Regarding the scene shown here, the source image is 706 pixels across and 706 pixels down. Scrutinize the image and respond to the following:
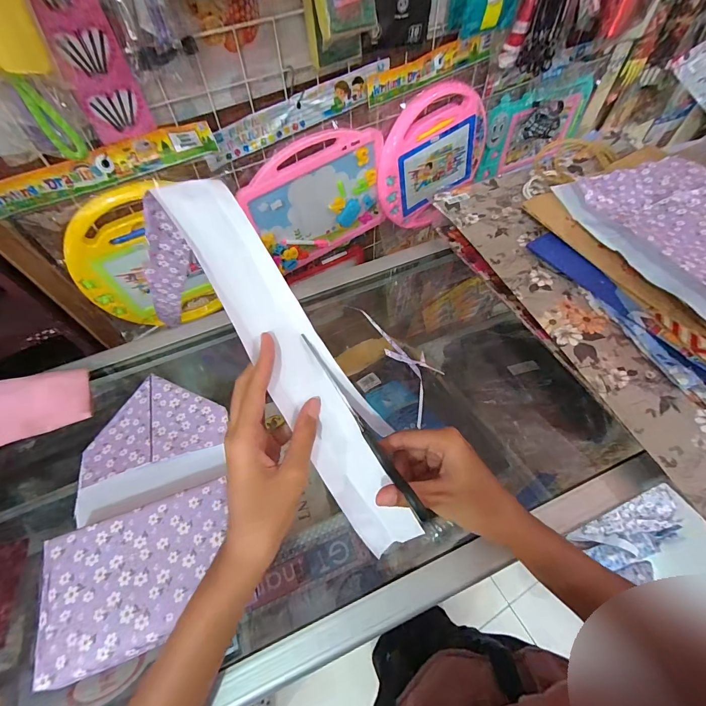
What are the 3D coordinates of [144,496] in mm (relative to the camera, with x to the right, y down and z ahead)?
(-205, 141, 350)

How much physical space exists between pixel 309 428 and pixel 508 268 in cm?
32.7

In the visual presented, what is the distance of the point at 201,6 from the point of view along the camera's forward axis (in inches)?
17.04

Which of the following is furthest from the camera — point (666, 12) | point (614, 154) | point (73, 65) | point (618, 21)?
point (666, 12)

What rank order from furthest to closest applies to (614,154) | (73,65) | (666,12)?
(666,12)
(614,154)
(73,65)

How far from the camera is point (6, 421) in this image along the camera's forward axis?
0.368 metres

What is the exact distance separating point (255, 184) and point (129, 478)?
1.586ft

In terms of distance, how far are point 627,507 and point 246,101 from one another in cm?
149.6

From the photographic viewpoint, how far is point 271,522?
23.7 centimetres

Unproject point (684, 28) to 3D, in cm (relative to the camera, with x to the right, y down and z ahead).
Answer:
(107.4, -105.1, 115.6)

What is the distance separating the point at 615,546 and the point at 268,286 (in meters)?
1.393

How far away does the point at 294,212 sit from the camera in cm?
71.2

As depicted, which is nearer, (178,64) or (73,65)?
(73,65)

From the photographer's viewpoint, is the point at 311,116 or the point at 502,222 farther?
the point at 311,116

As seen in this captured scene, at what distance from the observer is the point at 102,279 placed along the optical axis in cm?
59.6

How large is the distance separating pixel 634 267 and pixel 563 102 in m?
0.615

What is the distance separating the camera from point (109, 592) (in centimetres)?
27.1

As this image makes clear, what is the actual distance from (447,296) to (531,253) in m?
0.835

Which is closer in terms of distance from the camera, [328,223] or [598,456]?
[598,456]

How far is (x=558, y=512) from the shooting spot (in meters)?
0.354

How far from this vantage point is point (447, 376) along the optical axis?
22.75 inches

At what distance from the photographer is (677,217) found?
0.422m

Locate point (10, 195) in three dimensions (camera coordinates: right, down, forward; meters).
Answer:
(-0.450, -0.207, 0.469)
